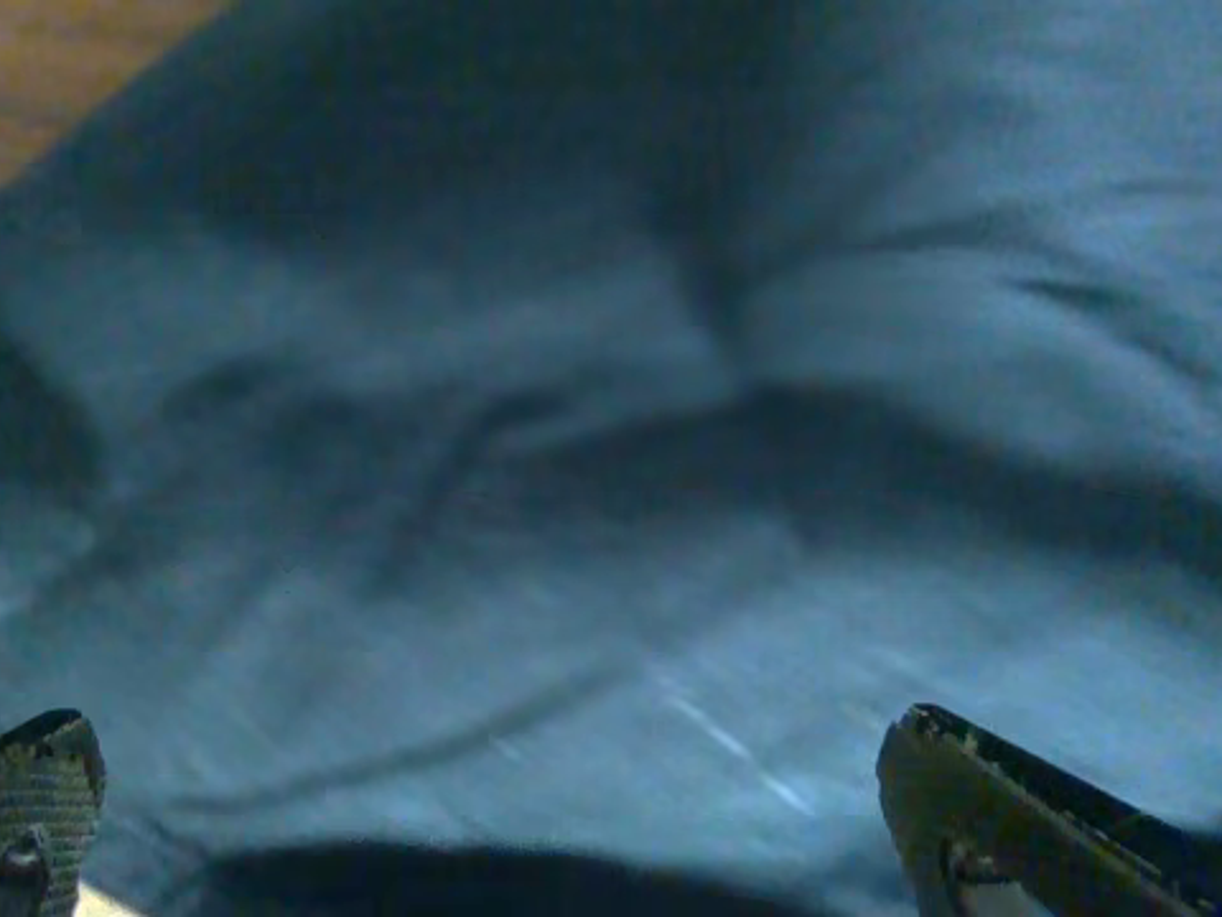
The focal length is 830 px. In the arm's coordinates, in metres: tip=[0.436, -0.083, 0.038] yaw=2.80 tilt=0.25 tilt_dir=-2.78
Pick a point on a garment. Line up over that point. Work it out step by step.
Garment: at (576, 393)
Going straight down, the gripper lands at: (439, 587)
Gap right in the picture ~ 0.022 m
Gap up in the picture ~ 0.032 m
Picture right, in the arm's axes = (cos(yaw), sin(yaw)) = (cos(2.80), sin(2.80)) = (-0.942, 0.335)
Picture up, in the arm's axes = (-sin(yaw), cos(yaw)) = (-0.335, -0.942)
Move = gap right * picture right + gap up * picture up = 0.022 * (-0.942, 0.335) + 0.032 * (-0.335, -0.942) = (-0.031, -0.023) m
Goal = tip + move = (0.436, -0.083) + (-0.031, -0.023) = (0.405, -0.106) m
Distance to move = sqrt((-0.031)**2 + (-0.023)**2) = 0.039 m
Lined up to begin with (within 0.02 m)? 0.039 >= 0.02, so no
